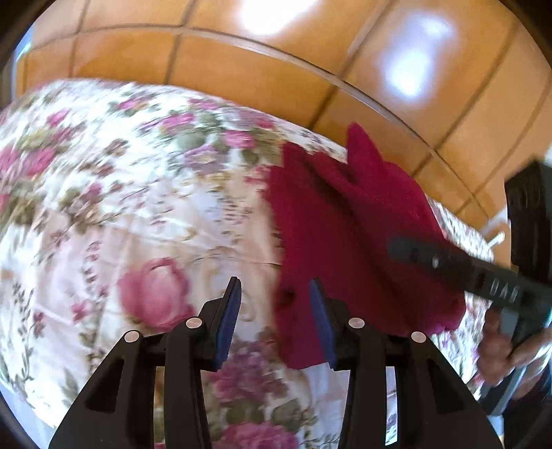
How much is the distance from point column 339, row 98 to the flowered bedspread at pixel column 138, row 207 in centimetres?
About 49.8 cm
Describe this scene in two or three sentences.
A bed with a white, floral-patterned cover fills most of the view, with a shiny, tan, panelled headboard behind it. A dark red piece of fabric that looks like clothing lies on the bed. Black robotic grippers reach in from the bottom and right edges.
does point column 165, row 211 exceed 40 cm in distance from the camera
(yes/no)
No
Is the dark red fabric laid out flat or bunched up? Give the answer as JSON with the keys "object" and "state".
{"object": "dark red fabric", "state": "bunched up"}
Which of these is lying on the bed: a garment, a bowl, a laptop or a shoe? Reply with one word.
Garment
